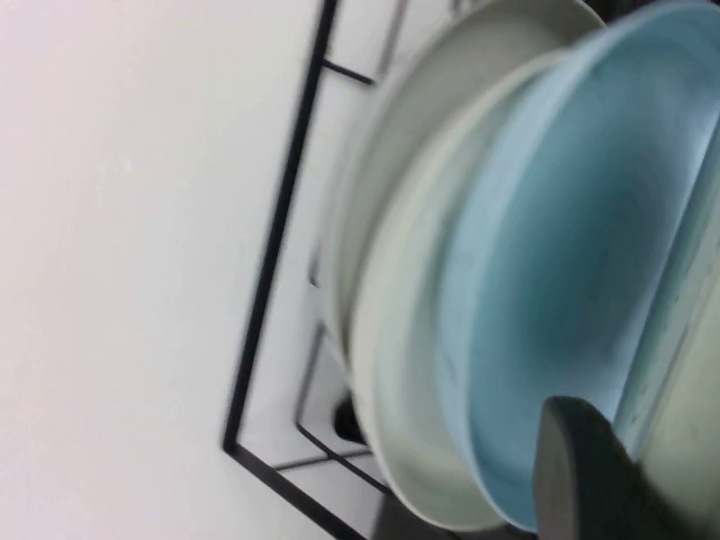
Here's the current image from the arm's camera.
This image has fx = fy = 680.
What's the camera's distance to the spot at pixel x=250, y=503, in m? about 0.412 metres
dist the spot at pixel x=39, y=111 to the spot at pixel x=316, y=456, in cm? about 27.5 centimetres
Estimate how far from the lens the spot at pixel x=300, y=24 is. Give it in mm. about 354 millimetres
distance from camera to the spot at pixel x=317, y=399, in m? about 0.443 metres
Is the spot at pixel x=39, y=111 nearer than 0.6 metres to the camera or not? yes
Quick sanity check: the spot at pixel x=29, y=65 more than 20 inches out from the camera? no
